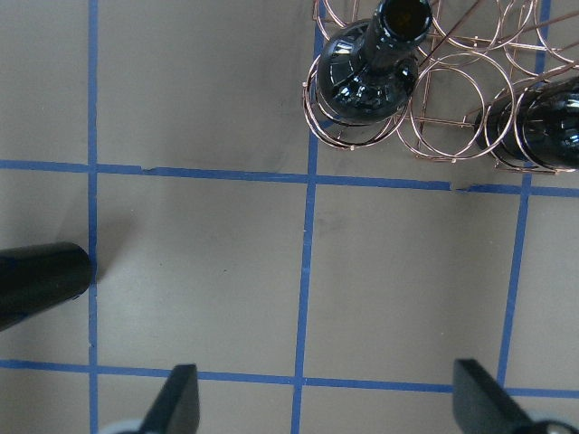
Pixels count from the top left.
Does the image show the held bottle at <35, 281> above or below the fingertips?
above

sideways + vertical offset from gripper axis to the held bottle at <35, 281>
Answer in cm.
24.3 centimetres to the left, then 2.5 centimetres down

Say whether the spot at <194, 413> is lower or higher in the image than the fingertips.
lower

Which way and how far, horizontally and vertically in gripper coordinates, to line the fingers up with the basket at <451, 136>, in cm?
16.2 centimetres to the right, then 11.1 centimetres up

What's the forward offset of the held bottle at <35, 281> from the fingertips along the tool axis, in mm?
216 millimetres

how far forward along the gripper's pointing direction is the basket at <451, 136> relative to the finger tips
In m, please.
0.314 metres

